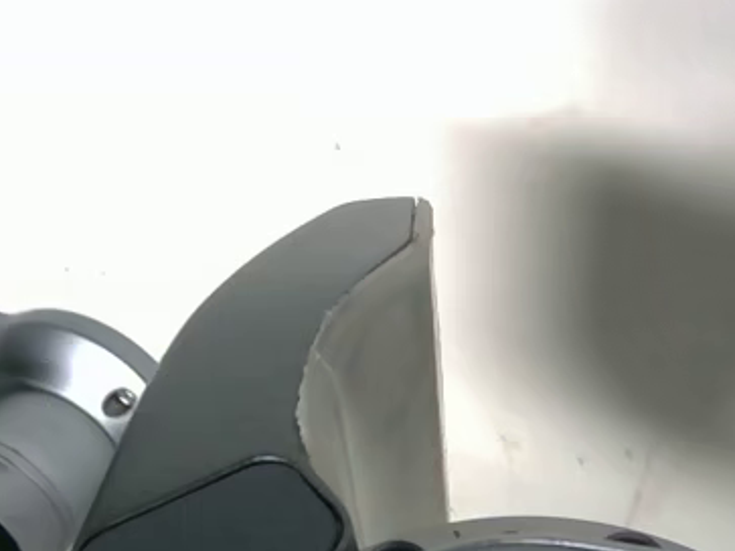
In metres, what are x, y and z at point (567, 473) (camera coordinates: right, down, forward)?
(0.073, 0.072, 0.282)

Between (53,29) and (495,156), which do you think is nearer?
(495,156)

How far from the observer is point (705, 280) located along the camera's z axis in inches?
9.07

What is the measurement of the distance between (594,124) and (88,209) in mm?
185

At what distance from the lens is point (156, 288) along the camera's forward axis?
12.04 inches

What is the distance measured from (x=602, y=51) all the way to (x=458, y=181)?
5.8 cm

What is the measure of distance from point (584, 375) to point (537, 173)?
73 mm

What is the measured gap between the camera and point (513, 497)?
0.971 ft

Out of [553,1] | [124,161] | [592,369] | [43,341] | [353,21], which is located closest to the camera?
[553,1]

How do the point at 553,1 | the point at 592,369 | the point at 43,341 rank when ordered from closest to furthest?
the point at 553,1, the point at 592,369, the point at 43,341

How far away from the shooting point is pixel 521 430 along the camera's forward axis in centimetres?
28.0

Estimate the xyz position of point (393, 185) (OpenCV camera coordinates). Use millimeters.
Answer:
(9, -29, 251)

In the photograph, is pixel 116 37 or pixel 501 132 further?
pixel 116 37

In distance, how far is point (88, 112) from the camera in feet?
0.911

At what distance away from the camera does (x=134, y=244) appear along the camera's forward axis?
0.981 ft

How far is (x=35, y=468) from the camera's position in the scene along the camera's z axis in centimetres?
29.1

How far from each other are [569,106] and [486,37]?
0.099ft

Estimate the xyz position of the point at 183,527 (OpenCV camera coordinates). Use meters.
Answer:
(-0.016, 0.022, 0.071)

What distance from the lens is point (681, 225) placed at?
0.225 meters

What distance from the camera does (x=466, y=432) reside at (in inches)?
11.38

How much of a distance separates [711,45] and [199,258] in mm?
184

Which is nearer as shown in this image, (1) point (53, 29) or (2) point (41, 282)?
(1) point (53, 29)

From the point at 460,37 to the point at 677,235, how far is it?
86 mm
